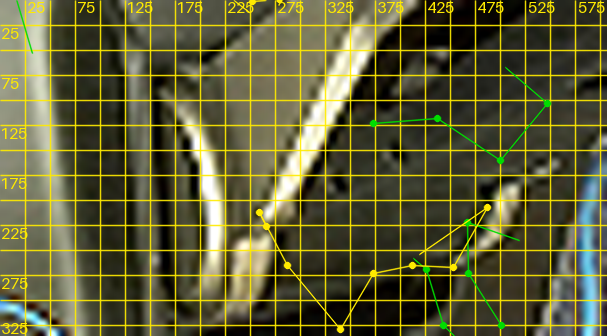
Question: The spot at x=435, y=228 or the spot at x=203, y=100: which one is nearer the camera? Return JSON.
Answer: {"answer": "spot at x=203, y=100"}

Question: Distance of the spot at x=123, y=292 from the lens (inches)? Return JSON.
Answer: {"answer_in": 13.8}

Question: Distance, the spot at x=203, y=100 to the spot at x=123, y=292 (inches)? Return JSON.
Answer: {"answer_in": 4.3}

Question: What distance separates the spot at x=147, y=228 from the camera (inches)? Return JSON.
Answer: {"answer_in": 13.2}

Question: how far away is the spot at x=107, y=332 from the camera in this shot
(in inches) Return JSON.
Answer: {"answer_in": 13.9}

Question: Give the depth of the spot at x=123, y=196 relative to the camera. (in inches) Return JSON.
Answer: {"answer_in": 13.3}

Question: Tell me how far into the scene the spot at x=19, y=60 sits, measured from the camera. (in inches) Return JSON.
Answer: {"answer_in": 13.4}

